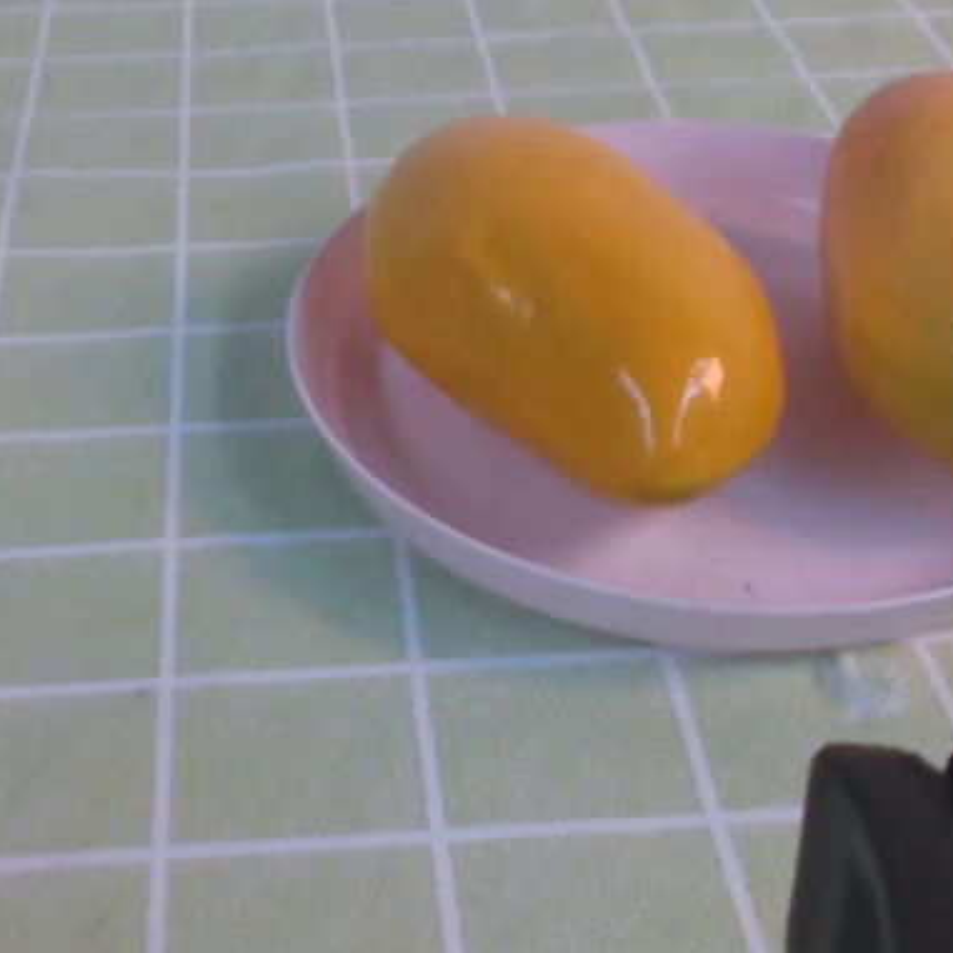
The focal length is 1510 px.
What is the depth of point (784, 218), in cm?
40.3
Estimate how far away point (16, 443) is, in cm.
34.9
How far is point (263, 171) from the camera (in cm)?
44.2
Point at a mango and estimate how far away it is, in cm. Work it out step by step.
Position in the image: (559, 293)
Edge pixels: (486, 423), (668, 191)
Size in pixels = √((668 − 486)² + (423 − 191)²) = 295 px
Actual size ≈ 6.4 cm
Depth = focal length × actual size ÷ size in pixels = 1510 × 6.4 ÷ 295 = 32.8 cm
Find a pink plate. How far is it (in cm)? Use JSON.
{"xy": [841, 541], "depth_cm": 31.5}
